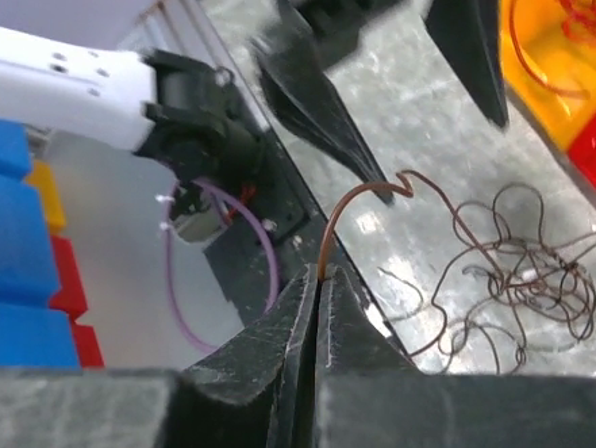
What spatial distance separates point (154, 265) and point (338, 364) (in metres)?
0.53

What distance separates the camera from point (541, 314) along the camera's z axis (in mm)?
376

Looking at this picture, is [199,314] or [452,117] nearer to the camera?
[452,117]

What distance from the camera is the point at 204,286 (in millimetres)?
542

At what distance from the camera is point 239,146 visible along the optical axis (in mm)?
498

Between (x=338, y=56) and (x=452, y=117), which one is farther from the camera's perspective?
(x=452, y=117)

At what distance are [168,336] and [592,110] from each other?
0.43 metres

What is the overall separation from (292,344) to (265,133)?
0.48 metres

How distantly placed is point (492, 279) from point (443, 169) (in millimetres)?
102

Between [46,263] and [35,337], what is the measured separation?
3.48 inches

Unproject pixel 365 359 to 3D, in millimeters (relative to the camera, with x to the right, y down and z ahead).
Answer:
(11, 21, 82)

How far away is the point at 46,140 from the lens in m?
0.75

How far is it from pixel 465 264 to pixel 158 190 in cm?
35.8

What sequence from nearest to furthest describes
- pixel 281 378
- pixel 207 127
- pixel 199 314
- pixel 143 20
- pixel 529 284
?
pixel 281 378
pixel 529 284
pixel 207 127
pixel 199 314
pixel 143 20

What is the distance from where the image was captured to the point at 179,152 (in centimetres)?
44.1

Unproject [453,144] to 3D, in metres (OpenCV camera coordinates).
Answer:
(0.133, -0.068, 0.444)

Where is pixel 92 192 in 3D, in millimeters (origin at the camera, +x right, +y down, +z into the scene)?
(-251, -39, 673)

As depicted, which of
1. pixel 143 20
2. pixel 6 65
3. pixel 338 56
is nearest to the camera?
pixel 338 56

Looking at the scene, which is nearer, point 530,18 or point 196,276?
point 530,18

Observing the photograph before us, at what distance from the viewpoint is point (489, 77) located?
0.26 m

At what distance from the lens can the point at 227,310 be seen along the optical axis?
51.9cm

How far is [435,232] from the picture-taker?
1.423 ft

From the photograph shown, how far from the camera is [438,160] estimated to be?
17.64 inches
